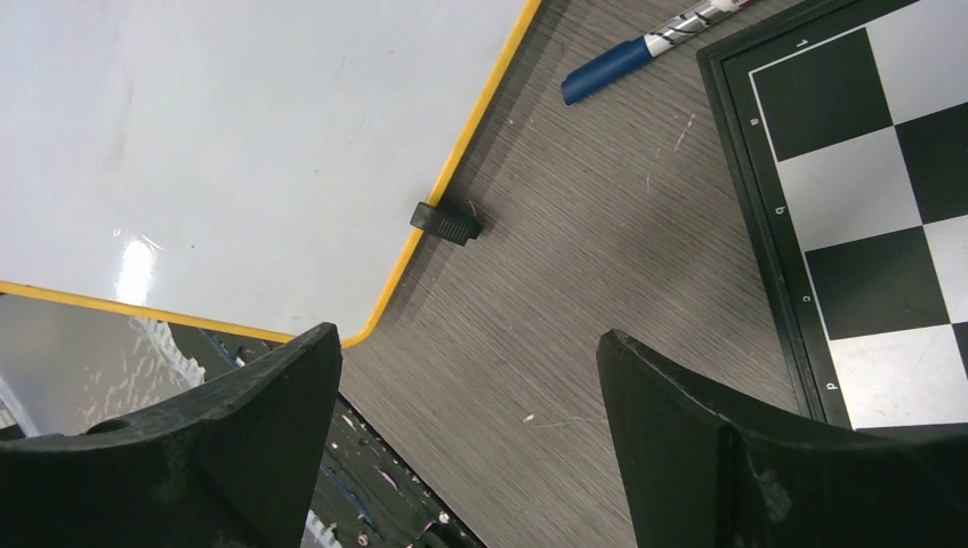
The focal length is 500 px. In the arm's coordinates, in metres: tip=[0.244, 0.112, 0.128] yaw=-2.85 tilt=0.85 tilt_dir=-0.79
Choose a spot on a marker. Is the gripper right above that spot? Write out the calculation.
Marker: pixel (630, 56)
Where the gripper would land: (582, 284)
Error right in the picture ≈ 0.024 m
Error up in the picture ≈ 0.104 m
Picture right, in the arm's axes = (cos(yaw), sin(yaw)) = (cos(-2.85), sin(-2.85)) = (-0.958, -0.287)
Picture up, in the arm's axes = (-sin(yaw), cos(yaw)) = (0.287, -0.958)
Move = error right × picture right + error up × picture up = 0.024 × (-0.958, -0.287) + 0.104 × (0.287, -0.958) = (0.007, -0.107) m
Goal = tip + move = (0.244, 0.112) + (0.007, -0.107) = (0.251, 0.005) m
Length of the move = √(0.007² + (-0.107)²) = 0.107 m
Lined up (within 0.02 m)? 0.107 ≥ 0.02, so no
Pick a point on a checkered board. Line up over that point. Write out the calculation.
Checkered board: pixel (841, 119)
Where the gripper would land: (582, 284)
Error right in the picture ≈ 0.100 m
Error up in the picture ≈ 0.070 m
Picture right, in the arm's axes = (cos(yaw), sin(yaw)) = (cos(-2.85), sin(-2.85)) = (-0.958, -0.287)
Picture up, in the arm's axes = (-sin(yaw), cos(yaw)) = (0.287, -0.958)
Move = error right × picture right + error up × picture up = 0.100 × (-0.958, -0.287) + 0.070 × (0.287, -0.958) = (-0.076, -0.096) m
Goal = tip + move = (0.244, 0.112) + (-0.076, -0.096) = (0.168, 0.016) m
Length of the move = √((-0.076)² + (-0.096)²) = 0.122 m
Already lined up (within 0.02 m)? 0.122 ≥ 0.02, so no
